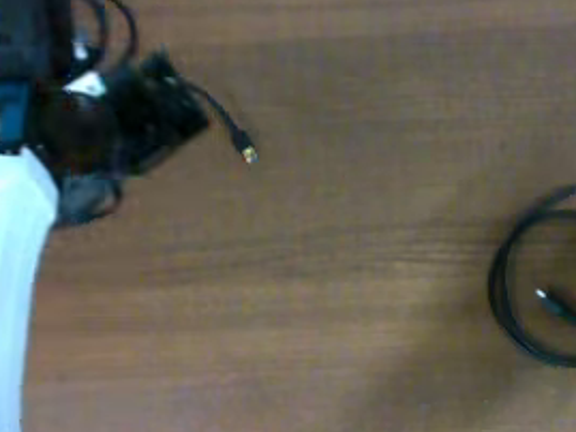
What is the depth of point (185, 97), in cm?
71.4
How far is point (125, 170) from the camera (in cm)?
70.1
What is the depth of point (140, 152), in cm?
69.9
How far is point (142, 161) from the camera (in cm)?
69.9
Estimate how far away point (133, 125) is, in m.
0.70
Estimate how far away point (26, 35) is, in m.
0.58
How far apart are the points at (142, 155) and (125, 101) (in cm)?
4.0
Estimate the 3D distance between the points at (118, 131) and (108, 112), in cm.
1.5
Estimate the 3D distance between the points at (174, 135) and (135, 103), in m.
0.04
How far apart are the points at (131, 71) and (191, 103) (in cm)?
4.7
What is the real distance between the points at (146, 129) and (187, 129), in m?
0.03
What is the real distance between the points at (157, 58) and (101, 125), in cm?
9.7
